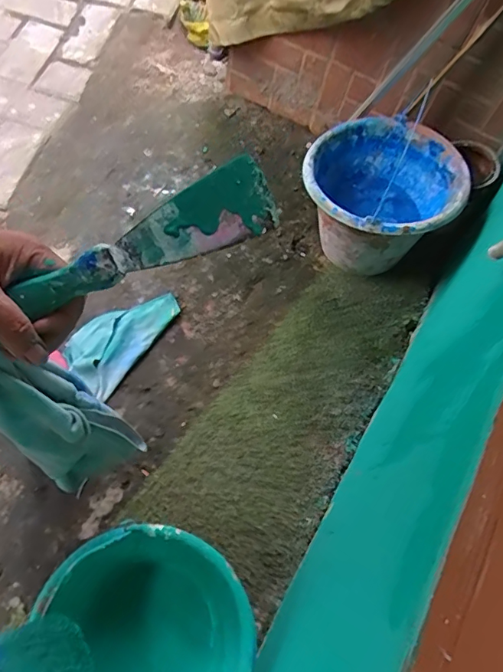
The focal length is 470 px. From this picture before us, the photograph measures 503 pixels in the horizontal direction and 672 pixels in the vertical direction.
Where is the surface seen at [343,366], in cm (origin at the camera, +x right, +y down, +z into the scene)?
(16.1, 5.7, 83.6)

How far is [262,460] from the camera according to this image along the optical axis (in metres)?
0.747

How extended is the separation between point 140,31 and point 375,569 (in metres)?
1.343

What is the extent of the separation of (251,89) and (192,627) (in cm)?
108.8

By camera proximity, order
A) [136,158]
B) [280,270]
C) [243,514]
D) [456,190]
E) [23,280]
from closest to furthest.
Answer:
[23,280] → [243,514] → [456,190] → [280,270] → [136,158]

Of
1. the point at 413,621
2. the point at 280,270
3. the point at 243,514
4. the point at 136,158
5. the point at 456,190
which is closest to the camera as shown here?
the point at 413,621

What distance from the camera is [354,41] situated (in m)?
0.940

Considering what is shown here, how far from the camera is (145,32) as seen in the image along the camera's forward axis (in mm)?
1262

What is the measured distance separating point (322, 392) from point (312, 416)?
4.9 cm

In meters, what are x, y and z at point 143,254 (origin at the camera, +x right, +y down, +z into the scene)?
(-0.070, -0.051, 0.305)

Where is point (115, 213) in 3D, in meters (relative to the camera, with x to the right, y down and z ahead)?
(-0.276, -0.245, 0.970)

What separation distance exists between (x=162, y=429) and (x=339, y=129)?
0.639 meters

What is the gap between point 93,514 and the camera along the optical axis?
26.90 inches

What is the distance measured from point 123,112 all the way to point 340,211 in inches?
25.24

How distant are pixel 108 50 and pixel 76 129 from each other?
11.34 inches

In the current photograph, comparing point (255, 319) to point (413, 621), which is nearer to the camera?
point (413, 621)

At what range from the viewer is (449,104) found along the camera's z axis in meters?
0.962

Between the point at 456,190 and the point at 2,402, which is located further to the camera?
the point at 456,190

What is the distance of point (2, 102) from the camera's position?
3.528 feet

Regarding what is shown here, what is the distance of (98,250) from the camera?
297 millimetres

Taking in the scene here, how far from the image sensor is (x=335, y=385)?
0.822m

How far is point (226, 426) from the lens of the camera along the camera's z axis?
0.765m
